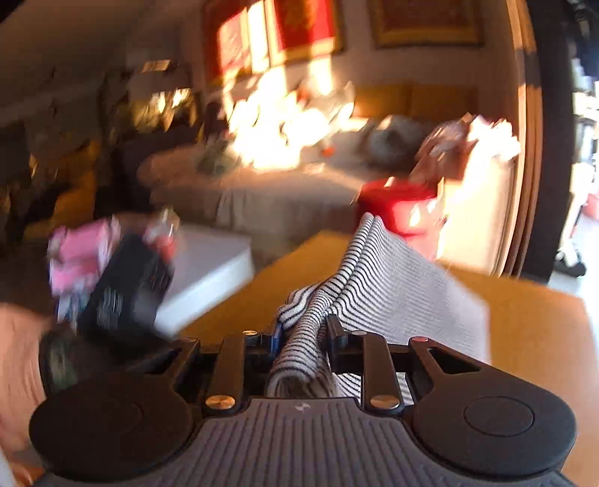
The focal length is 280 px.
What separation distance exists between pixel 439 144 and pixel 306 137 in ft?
3.35

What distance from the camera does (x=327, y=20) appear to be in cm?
140.6

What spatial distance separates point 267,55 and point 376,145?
130.3cm

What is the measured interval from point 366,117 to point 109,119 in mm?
2680

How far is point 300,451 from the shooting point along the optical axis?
4.2 centimetres

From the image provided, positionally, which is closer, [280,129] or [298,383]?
[298,383]

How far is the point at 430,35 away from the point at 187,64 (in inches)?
98.18

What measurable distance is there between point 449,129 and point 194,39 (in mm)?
2824

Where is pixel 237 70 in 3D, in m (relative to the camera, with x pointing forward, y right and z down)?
(2.035, -0.577, -1.635)

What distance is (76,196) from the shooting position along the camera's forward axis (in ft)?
5.59

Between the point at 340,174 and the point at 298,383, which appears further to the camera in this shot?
the point at 340,174

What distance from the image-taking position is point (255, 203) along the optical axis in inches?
51.96

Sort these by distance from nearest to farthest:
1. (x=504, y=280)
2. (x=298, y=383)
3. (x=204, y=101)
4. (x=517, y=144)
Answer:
(x=298, y=383) < (x=504, y=280) < (x=517, y=144) < (x=204, y=101)

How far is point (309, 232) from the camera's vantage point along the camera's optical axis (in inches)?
46.67

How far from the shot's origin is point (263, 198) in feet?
4.20

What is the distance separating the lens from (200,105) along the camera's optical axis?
245.2 cm

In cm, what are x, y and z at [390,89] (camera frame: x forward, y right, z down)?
(138.8, 52.1, -98.4)

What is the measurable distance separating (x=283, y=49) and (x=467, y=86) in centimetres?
136.3

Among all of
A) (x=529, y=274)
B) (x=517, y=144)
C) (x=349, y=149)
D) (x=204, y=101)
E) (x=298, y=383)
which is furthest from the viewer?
(x=204, y=101)

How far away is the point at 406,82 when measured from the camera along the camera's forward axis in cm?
134.0

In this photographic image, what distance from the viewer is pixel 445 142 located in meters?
0.76

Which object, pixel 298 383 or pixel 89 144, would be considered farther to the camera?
pixel 89 144

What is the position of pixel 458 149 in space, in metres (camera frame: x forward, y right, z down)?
(0.715, 0.479, -0.324)
